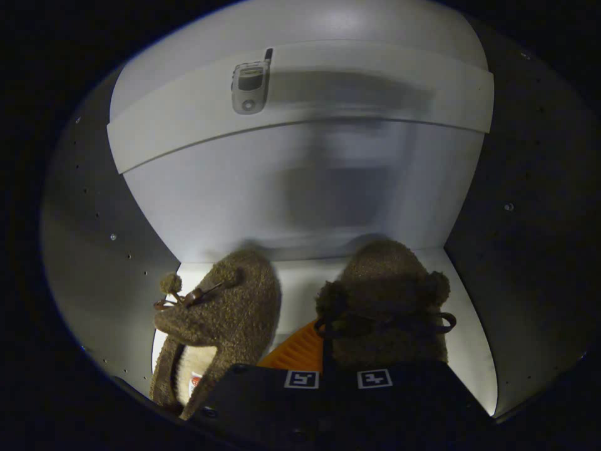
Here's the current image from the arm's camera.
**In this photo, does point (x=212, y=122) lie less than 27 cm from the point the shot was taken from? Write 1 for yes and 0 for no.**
1

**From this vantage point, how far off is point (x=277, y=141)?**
13.3 cm

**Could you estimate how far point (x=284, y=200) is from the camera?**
16.9 cm

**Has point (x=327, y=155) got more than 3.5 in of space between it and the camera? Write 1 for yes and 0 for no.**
1

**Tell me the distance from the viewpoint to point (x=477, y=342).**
10.1 cm

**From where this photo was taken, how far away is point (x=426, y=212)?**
16.4 cm

